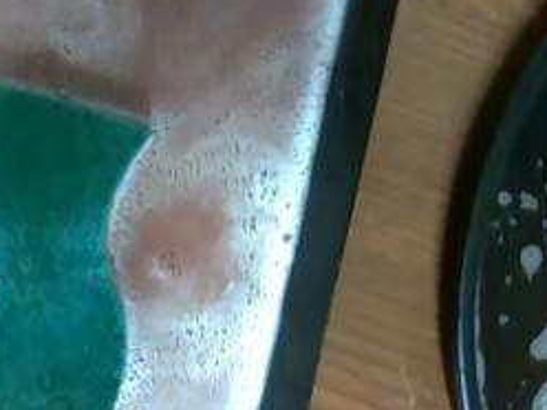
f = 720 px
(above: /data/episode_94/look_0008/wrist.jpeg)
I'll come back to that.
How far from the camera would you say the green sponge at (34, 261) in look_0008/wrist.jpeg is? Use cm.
The depth is 24.9 cm.
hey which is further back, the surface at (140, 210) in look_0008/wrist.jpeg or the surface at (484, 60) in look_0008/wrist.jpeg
The surface at (484, 60) in look_0008/wrist.jpeg lies farther out.
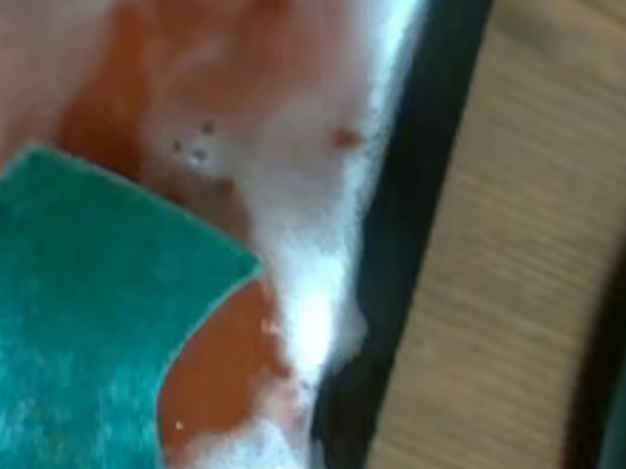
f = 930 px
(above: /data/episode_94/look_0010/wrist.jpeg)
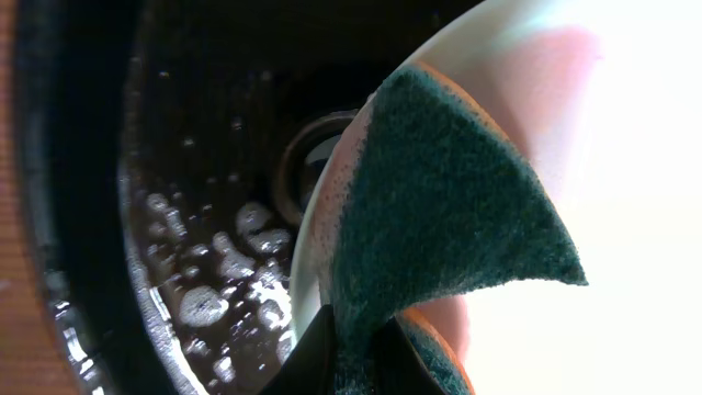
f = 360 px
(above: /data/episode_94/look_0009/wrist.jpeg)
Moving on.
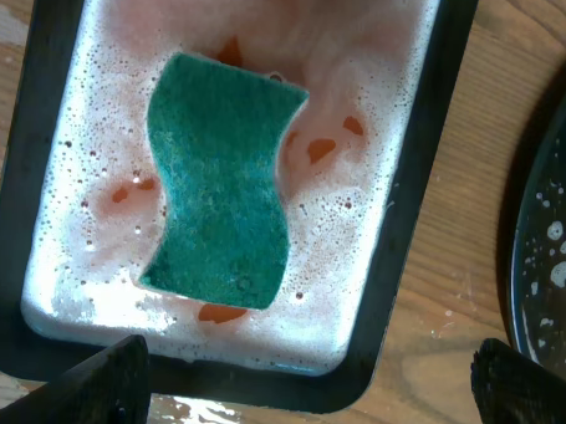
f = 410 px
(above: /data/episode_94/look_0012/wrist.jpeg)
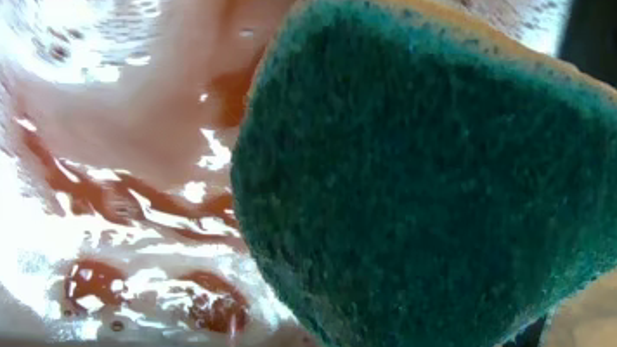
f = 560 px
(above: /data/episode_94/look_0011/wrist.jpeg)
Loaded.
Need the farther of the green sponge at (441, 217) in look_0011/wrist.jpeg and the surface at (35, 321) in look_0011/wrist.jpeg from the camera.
Looks like the surface at (35, 321) in look_0011/wrist.jpeg.
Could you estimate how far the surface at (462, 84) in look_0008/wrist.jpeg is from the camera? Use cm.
The depth is 31.9 cm.
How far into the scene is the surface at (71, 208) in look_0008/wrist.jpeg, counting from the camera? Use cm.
Roughly 25.3 cm from the viewpoint.
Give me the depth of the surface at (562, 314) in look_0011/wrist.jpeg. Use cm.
It's about 20.4 cm away.
